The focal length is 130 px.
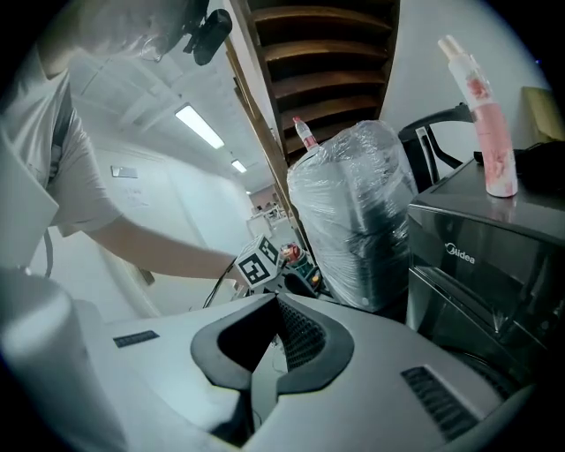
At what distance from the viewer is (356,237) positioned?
0.502 m

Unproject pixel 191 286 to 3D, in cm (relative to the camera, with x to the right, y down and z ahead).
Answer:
(-91.8, 61.0, 116.3)

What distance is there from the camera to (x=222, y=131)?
2.092m

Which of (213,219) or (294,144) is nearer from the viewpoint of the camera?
(294,144)

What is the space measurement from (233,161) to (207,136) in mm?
1425

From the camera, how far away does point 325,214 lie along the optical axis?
59.5cm

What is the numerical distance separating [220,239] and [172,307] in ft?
4.478

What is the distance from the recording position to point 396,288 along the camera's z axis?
496 mm

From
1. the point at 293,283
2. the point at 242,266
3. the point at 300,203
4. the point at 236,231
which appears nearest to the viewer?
the point at 242,266

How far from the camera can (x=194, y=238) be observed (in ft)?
4.980

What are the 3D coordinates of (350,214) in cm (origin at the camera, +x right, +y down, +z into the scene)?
(27.8, -4.9, 49.0)

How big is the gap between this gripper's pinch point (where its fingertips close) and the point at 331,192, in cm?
49.4

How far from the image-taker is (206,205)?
209.0 cm

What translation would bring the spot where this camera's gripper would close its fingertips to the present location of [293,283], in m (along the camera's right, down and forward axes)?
(0.040, 0.089, 0.213)

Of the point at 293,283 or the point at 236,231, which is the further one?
the point at 236,231

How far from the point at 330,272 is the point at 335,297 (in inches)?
11.89

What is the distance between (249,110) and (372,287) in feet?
5.886

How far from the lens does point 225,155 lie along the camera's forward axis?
3.066 m

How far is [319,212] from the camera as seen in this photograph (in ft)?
2.077

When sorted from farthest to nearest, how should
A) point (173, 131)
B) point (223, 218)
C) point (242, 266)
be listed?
1. point (223, 218)
2. point (173, 131)
3. point (242, 266)

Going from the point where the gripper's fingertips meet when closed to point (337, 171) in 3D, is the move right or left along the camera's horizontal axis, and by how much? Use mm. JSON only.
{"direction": "right", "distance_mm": 218}

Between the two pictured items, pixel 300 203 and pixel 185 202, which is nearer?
pixel 300 203

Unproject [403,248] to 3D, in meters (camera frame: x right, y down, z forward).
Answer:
(0.541, 0.093, 0.460)

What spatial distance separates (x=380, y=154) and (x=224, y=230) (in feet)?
8.103

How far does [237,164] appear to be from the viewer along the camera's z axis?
329.5 centimetres

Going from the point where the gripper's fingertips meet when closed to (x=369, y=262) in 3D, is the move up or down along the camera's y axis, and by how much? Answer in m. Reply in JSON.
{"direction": "down", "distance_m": 0.095}

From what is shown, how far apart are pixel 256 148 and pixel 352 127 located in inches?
144.62
